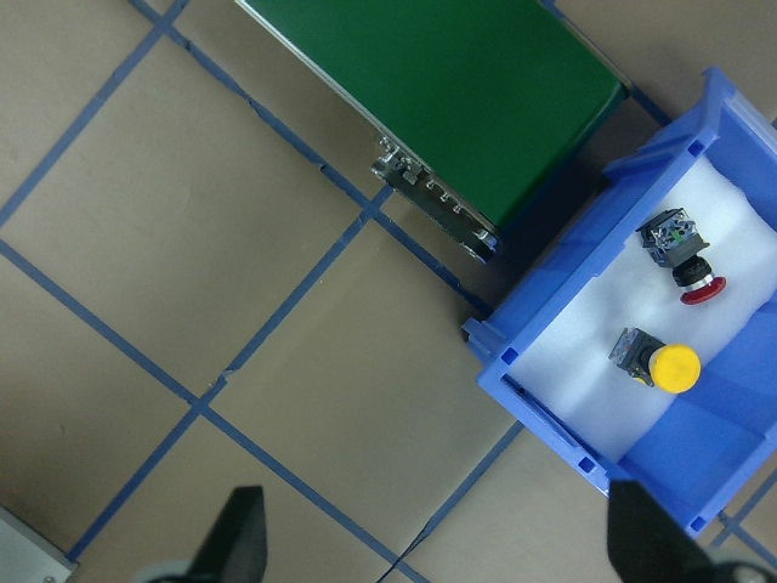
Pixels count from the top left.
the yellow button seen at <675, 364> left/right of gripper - right
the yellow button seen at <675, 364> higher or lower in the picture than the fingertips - higher
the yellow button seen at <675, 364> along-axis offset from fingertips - 0.27 meters
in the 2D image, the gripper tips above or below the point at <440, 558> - above
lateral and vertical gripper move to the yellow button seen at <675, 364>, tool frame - right by 0.21 meters / down by 0.03 meters
